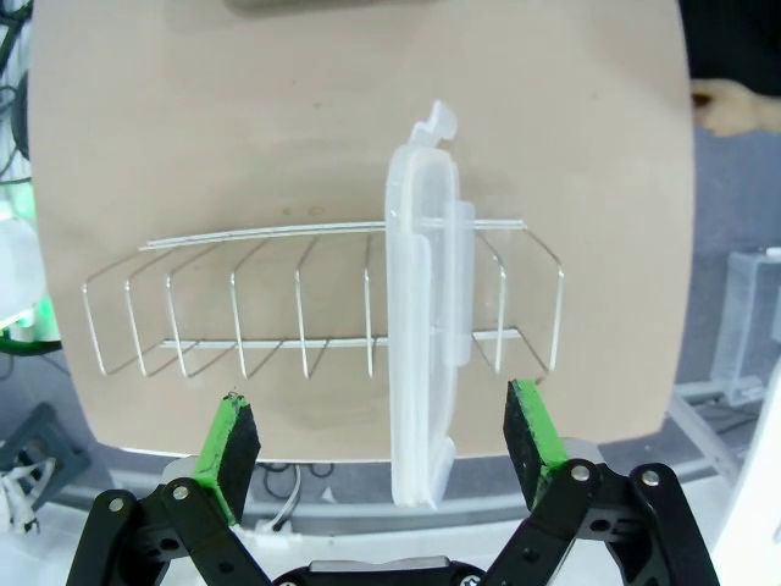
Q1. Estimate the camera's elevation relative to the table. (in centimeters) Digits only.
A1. 32.8

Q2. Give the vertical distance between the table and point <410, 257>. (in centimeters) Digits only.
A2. 16.4

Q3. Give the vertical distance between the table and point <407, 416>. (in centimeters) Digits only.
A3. 16.9

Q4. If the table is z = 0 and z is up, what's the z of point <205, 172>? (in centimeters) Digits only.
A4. 0.0

